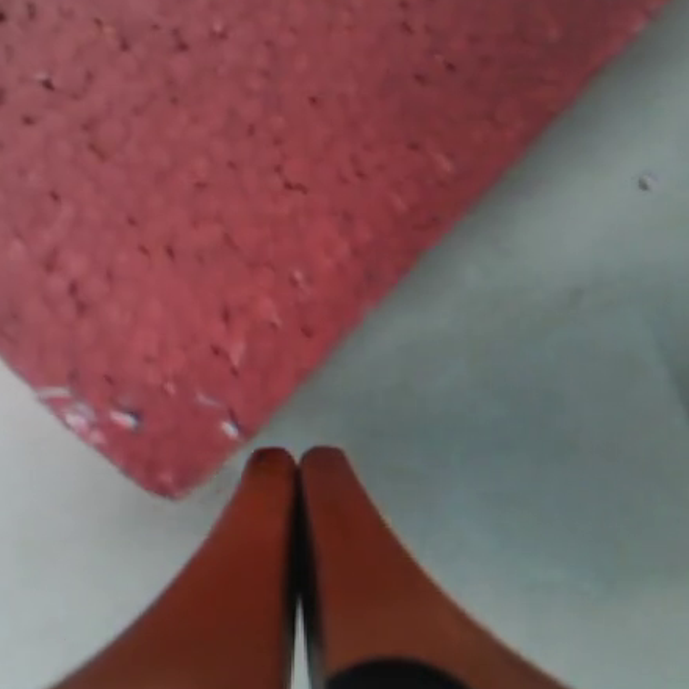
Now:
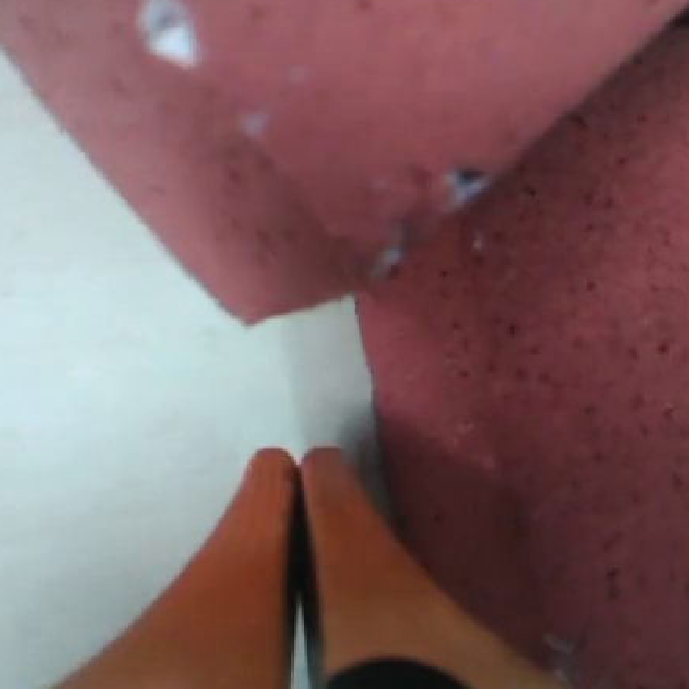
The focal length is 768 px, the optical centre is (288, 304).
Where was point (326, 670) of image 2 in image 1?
on the gripper
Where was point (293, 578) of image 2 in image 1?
on the gripper
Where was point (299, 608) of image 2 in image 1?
on the gripper
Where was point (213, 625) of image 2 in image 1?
on the gripper
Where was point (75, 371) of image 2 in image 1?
out of view
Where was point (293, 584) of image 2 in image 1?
on the gripper
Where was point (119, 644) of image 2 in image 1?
on the gripper
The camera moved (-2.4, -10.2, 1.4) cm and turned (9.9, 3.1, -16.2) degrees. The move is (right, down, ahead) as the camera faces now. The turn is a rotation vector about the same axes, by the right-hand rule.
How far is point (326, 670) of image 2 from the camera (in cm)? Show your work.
Same point in image 1: it moves with the camera, so can't triangulate
Estimated depth ~ 6.4 cm
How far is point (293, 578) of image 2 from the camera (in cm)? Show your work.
Same point in image 1: it moves with the camera, so can't triangulate
Estimated depth ~ 9.4 cm
